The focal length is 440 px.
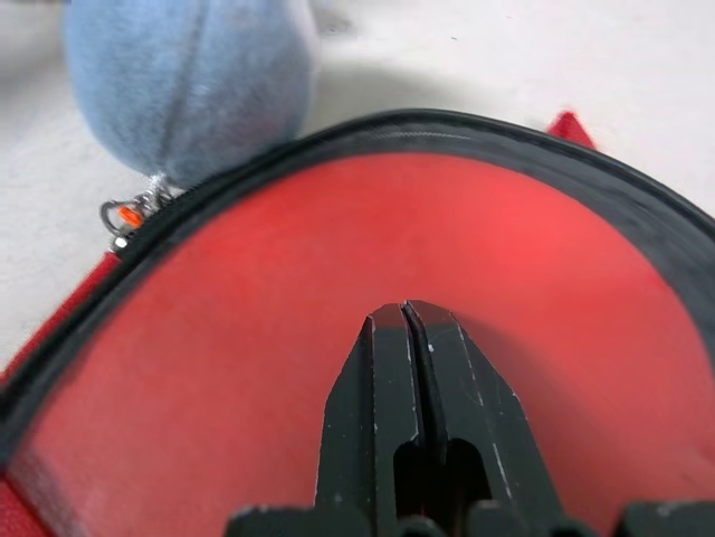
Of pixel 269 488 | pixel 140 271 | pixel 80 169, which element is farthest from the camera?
pixel 80 169

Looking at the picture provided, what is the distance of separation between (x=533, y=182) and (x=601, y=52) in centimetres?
9.7

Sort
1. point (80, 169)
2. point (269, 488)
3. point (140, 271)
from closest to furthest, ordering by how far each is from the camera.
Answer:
point (269, 488) < point (140, 271) < point (80, 169)

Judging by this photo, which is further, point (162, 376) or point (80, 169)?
point (80, 169)

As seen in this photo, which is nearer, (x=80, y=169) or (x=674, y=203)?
(x=674, y=203)

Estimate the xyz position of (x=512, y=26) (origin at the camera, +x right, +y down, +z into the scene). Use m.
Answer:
(0.072, -0.108, 0.195)

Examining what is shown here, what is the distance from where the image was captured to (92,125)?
11.9 cm

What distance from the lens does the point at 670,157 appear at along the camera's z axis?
0.480 feet

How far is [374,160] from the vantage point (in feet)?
0.438

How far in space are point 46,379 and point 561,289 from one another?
0.129 m

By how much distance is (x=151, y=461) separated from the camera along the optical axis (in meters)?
0.096

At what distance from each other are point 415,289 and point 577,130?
8.1cm

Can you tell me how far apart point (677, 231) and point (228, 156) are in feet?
0.394

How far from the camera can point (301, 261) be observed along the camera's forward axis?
118 millimetres

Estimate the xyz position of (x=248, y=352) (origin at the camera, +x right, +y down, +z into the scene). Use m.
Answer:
(-0.025, 0.021, 0.107)

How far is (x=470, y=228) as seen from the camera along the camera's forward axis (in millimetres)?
117

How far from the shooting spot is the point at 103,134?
11.9 centimetres

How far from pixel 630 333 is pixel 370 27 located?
178 mm

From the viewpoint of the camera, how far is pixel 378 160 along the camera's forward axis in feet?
0.437

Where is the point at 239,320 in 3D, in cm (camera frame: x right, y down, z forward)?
(-2.8, 1.3, 11.1)

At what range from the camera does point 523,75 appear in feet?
0.576

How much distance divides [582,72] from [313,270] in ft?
0.459

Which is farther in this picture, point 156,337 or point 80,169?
point 80,169
